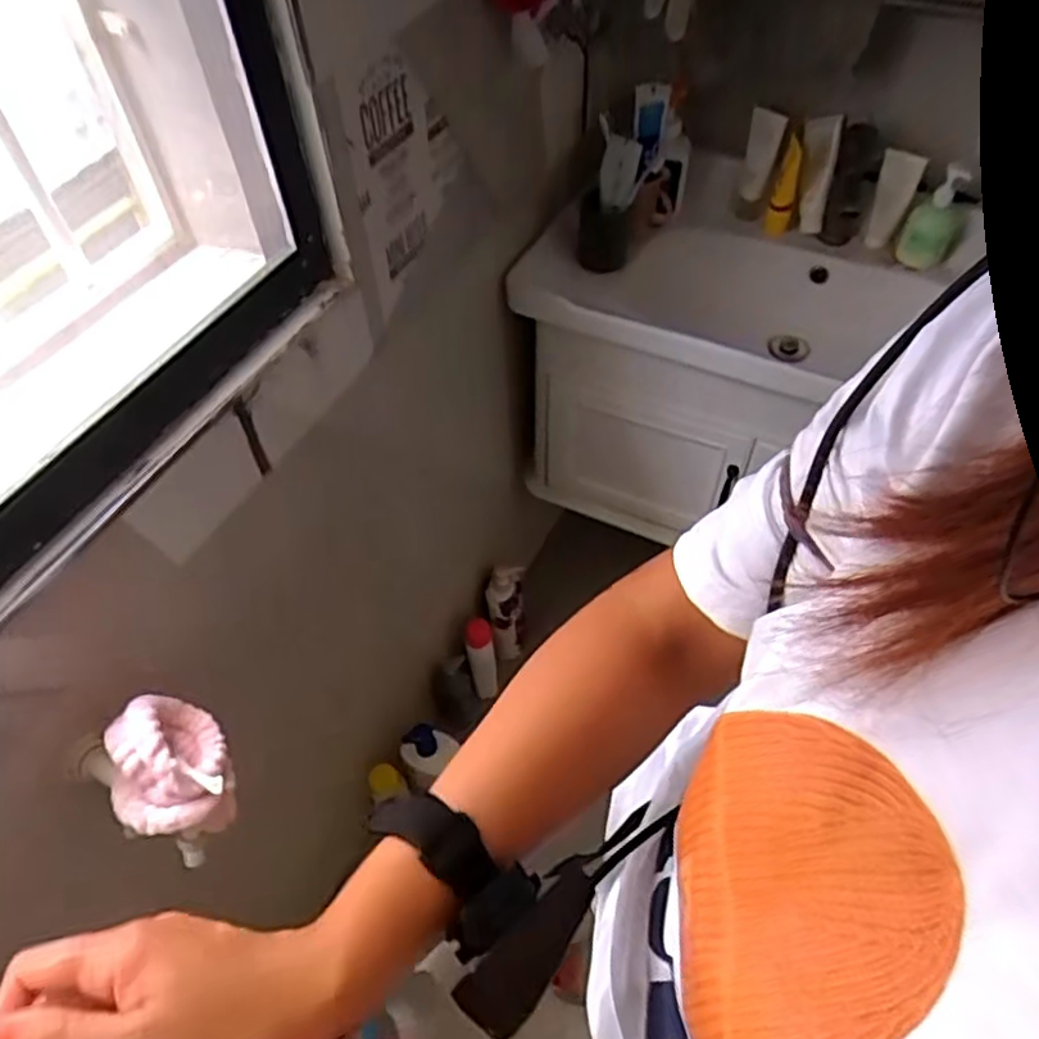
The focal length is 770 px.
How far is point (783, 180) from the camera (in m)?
1.208
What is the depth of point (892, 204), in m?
1.156
